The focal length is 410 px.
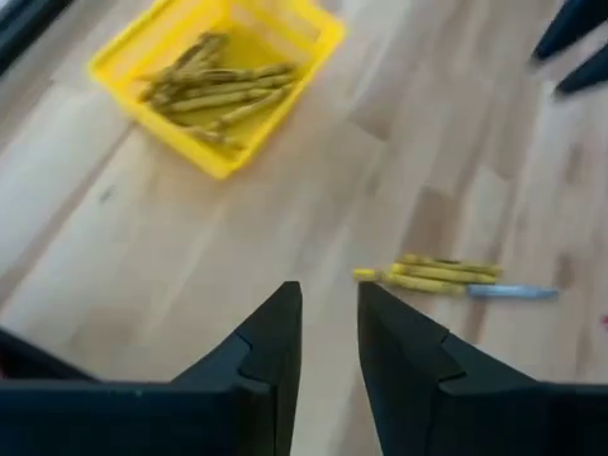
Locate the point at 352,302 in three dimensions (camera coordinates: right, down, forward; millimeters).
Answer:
(36, 55, 307)

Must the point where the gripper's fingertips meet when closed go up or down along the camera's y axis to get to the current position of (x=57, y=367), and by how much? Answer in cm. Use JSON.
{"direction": "down", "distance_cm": 5.0}

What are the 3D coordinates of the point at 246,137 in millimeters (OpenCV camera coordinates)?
(-45, -70, 318)

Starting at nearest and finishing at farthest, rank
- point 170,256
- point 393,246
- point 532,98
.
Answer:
point 170,256, point 393,246, point 532,98

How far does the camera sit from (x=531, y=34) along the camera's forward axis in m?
0.453

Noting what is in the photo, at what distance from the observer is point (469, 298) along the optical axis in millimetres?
334

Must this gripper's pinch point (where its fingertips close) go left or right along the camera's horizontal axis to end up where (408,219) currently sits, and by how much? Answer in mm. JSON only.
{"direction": "right", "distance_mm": 78}

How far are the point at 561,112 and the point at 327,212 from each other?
0.291 metres

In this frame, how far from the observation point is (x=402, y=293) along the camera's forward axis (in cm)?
31.9

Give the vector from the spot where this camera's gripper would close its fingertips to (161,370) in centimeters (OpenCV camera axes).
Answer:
(-9.9, 7.1, 14.9)

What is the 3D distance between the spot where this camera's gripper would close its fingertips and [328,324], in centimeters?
19.4

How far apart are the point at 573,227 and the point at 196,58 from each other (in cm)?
36.6

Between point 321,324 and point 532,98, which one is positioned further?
point 532,98

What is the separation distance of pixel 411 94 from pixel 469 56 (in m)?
0.092

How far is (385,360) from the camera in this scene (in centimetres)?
7.9

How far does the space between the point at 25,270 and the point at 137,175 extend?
0.308ft

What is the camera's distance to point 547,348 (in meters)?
0.340

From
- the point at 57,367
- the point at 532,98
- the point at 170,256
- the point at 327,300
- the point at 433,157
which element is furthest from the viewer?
the point at 532,98

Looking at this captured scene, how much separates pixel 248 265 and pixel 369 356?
0.212 meters

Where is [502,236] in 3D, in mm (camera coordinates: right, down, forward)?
(173, 7, 361)

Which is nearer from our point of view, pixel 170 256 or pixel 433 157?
pixel 170 256

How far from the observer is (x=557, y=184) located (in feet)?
1.303

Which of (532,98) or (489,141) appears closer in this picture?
(489,141)

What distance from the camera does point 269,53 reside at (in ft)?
1.139

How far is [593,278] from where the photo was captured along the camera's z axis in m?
0.374

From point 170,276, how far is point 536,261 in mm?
308

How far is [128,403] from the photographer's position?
34 mm
